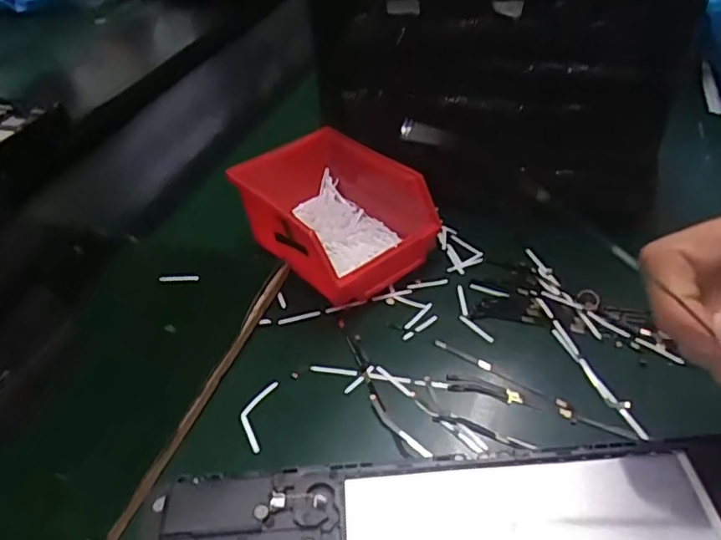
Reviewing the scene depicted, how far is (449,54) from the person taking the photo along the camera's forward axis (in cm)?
41.4

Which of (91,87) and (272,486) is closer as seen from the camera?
(272,486)

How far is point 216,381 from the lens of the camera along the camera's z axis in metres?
0.389

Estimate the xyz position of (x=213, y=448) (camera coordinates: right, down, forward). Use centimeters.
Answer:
(-8.8, 10.7, 35.3)

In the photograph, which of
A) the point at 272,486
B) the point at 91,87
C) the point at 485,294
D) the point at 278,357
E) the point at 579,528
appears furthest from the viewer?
the point at 91,87

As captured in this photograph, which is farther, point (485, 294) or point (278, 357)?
point (485, 294)

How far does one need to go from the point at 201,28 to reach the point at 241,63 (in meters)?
0.117

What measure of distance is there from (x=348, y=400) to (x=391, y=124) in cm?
23.3

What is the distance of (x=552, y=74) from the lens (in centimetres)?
42.6

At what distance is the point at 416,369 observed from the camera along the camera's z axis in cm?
39.2

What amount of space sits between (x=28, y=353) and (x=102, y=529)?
0.433 ft

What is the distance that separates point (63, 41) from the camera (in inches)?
50.32

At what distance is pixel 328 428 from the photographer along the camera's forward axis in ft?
1.198

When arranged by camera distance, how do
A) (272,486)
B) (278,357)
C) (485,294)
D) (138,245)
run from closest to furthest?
1. (272,486)
2. (278,357)
3. (485,294)
4. (138,245)

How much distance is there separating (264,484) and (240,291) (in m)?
0.247

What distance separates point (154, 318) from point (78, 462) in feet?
0.380

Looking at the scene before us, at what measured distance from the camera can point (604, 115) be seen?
472mm

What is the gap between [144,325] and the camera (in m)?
0.428

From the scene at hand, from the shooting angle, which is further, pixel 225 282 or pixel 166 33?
pixel 166 33

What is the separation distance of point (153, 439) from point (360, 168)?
0.869ft

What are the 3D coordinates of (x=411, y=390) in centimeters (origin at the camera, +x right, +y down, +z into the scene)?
(3.4, 7.9, 38.3)

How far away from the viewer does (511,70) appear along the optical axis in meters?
0.433

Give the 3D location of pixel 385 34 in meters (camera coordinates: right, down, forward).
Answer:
(0.018, -0.175, 0.437)
